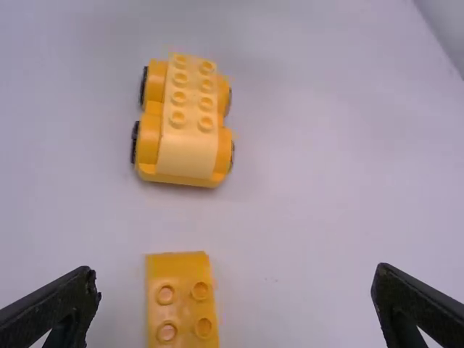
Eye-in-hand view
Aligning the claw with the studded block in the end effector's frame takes 25 millimetres to the left and 37 millimetres down.
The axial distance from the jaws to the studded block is 24 millimetres.
